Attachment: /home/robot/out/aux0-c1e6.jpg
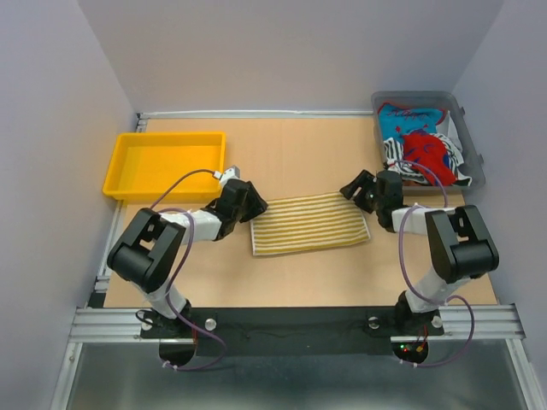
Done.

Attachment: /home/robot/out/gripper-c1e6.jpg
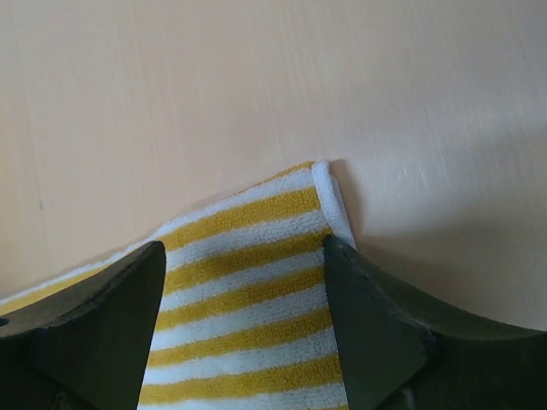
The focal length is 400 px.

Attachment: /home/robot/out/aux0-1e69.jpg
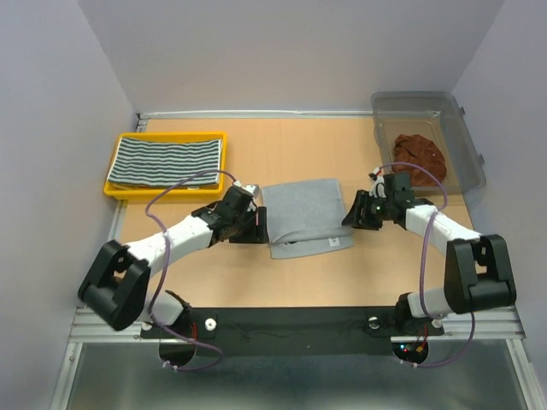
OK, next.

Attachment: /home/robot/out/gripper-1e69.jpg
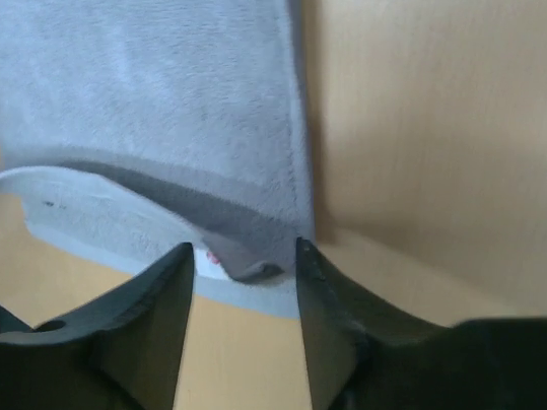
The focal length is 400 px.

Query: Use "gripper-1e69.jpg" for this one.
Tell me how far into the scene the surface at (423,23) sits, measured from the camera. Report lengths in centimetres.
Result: 11.9 cm
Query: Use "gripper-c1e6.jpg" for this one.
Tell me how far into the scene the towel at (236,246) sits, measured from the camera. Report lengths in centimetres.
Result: 16.3 cm
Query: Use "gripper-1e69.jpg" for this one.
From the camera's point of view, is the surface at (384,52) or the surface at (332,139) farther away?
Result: the surface at (332,139)
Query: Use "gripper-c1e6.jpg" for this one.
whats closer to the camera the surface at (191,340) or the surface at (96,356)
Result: the surface at (96,356)
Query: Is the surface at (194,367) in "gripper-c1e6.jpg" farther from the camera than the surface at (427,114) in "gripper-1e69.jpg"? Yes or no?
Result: yes
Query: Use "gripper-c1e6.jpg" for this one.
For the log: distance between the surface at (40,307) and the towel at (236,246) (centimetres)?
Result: 8.7 cm
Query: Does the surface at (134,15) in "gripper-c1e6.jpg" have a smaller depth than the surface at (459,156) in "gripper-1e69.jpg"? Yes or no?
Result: no
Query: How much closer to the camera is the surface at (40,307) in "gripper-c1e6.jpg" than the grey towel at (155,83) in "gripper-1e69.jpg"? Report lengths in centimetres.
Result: 9.1 cm
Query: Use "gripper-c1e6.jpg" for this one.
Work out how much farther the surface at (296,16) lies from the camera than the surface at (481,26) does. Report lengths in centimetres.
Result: 3.4 cm
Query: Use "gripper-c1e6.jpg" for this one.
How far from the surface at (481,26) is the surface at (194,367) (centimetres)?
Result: 16.9 cm
